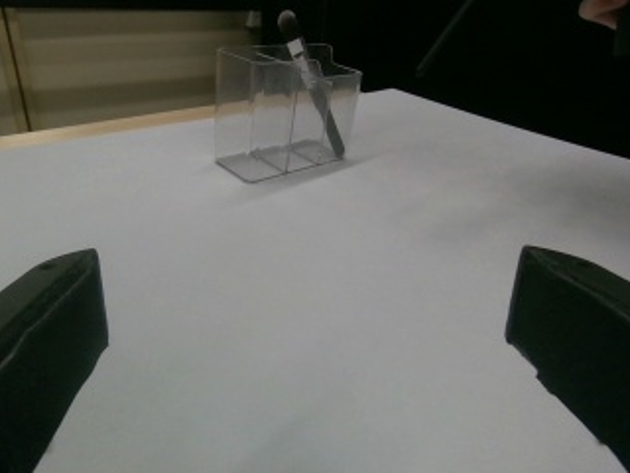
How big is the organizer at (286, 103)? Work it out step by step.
Real span ≈ 13.1 cm
Opposite edges: (215, 113), (353, 113)
Apparent span = 353 − 215 = 138 px
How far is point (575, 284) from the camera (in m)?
0.074
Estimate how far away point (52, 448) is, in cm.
16.3
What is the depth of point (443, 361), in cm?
21.8
